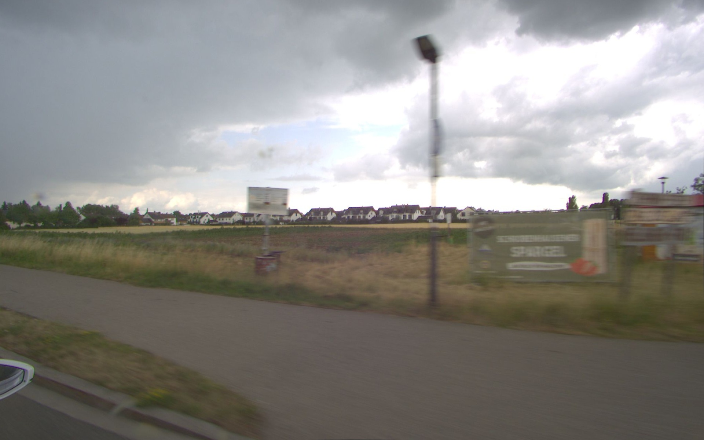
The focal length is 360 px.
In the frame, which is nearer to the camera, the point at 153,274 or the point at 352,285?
the point at 352,285

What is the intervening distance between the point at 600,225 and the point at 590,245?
557mm

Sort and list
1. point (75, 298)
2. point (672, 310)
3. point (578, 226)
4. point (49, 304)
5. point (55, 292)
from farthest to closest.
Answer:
point (578, 226)
point (55, 292)
point (75, 298)
point (49, 304)
point (672, 310)

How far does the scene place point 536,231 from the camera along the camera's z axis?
31.1 ft

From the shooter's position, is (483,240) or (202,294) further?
(483,240)

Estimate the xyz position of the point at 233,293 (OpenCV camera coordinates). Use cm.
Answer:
(-262, 141, 788)

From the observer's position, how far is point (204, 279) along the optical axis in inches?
361

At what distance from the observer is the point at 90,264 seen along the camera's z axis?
1262 cm

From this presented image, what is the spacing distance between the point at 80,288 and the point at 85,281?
1351 mm

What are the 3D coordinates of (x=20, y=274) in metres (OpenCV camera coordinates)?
(-10.62, 1.48, 11.51)

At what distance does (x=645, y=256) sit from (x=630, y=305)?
9.96 m

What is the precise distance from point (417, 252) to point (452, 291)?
11166mm

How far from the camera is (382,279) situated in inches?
390

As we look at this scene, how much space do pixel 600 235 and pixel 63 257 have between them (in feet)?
59.8

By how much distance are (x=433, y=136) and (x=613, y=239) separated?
6490mm

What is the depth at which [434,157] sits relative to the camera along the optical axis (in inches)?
230

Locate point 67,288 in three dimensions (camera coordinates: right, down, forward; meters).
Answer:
(-7.05, 1.46, 8.90)

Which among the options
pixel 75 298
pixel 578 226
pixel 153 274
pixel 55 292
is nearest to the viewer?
pixel 75 298

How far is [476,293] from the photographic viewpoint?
7.69 metres

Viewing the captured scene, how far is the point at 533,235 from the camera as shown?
9.48m

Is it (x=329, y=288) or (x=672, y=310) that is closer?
(x=672, y=310)

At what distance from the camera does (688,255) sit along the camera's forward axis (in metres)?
12.3

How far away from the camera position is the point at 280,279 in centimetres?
844
